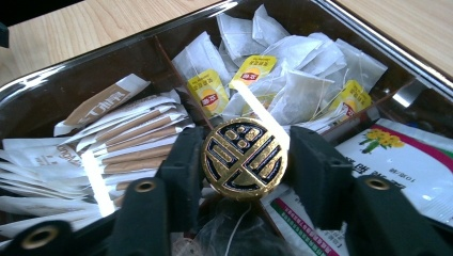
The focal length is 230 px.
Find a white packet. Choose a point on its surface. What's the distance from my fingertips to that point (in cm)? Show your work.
Where the fingertips would meet: pixel (244, 145), depth ≈ 11.2 cm
White packet: pixel (296, 102), depth ≈ 14.2 cm
Forward = object depth − fingertip depth = 14.2 − 11.2 = 3.0 cm
Right of the fingertips ≈ 3.4 cm
Down from the fingertips ≈ -2.4 cm
Distance = √(forward² + right² + down²) = √(3.0² + 3.4² + (-2.4)²) = 5.1 cm
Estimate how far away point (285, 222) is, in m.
0.12
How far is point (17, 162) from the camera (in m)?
0.13
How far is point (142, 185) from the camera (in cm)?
6.7
